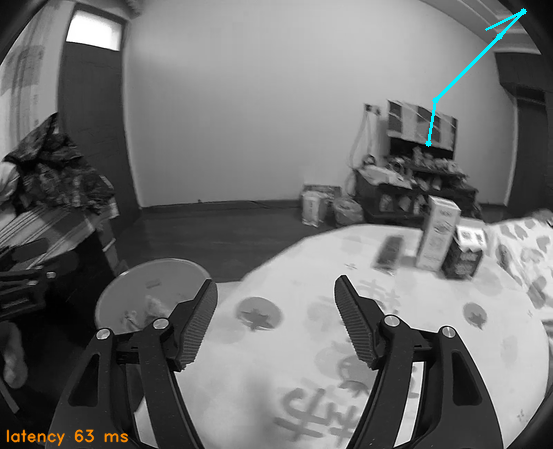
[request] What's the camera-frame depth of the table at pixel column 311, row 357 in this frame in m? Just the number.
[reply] 0.21
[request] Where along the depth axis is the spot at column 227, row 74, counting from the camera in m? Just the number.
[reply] 1.59
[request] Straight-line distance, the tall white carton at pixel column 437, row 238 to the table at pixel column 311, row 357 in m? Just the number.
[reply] 0.29
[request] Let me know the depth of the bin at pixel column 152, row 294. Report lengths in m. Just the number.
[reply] 0.40
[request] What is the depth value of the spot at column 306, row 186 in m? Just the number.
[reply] 2.05
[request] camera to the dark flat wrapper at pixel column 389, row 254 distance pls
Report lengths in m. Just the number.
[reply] 0.36
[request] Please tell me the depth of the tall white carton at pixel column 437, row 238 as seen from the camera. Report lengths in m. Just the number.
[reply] 0.29
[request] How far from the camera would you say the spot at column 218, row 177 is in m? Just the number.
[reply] 2.08
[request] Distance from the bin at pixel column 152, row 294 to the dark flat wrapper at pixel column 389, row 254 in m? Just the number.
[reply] 0.50
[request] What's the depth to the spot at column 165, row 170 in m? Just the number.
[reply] 2.03
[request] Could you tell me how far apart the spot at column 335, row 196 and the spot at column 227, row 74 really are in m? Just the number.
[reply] 1.53
